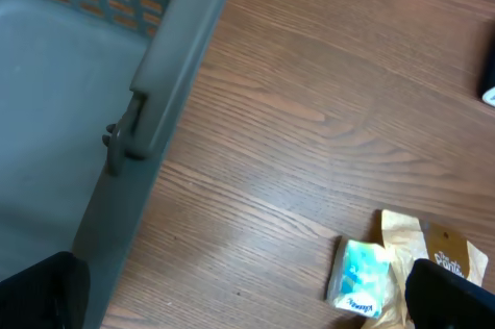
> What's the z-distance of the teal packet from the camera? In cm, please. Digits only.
35.0
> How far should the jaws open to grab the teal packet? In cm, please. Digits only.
5.5
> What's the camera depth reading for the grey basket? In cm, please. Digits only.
34.8
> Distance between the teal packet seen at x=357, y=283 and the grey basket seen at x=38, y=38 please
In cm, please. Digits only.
41.9
